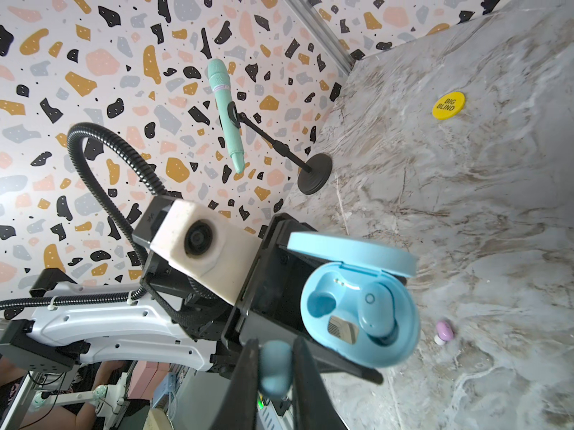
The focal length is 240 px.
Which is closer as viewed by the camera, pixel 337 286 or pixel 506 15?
pixel 337 286

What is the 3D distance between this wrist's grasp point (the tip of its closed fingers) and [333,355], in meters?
0.035

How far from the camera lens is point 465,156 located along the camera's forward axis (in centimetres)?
39.2

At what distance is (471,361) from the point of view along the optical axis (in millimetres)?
293

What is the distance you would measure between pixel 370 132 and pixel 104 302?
0.583 metres

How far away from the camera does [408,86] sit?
0.546m

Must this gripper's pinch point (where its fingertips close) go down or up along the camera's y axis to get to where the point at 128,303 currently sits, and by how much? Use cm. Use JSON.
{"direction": "down", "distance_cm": 5.0}

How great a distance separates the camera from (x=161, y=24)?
554mm

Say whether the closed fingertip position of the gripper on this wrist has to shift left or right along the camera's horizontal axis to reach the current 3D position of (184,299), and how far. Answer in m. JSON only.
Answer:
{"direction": "left", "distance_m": 0.094}

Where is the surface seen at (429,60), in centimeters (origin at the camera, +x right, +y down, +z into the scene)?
(30.6, -31.4, 53.0)

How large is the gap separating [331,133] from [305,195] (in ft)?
0.617

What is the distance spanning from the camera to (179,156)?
64.1 cm

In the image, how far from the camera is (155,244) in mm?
124

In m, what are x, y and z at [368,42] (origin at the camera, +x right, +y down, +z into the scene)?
(0.231, -0.459, 0.690)

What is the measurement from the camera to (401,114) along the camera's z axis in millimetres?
527

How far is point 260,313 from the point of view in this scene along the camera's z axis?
0.511 ft

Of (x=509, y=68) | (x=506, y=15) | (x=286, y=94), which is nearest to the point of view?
(x=509, y=68)

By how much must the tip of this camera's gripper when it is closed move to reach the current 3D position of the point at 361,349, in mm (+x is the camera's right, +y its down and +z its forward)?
(37, 5, 12)

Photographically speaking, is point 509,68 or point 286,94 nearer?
point 509,68

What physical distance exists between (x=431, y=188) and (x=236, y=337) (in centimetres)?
39.0

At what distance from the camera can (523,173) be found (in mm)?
329

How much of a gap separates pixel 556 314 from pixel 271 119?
68.6 centimetres

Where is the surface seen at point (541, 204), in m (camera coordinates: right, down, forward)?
(0.306, -0.012, 0.304)

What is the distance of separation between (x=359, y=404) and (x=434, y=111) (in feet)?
1.590

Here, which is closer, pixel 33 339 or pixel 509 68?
pixel 33 339

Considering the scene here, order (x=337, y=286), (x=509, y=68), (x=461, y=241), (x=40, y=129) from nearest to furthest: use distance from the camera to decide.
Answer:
(x=337, y=286) → (x=461, y=241) → (x=509, y=68) → (x=40, y=129)

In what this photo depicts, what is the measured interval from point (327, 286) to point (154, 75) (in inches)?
26.30
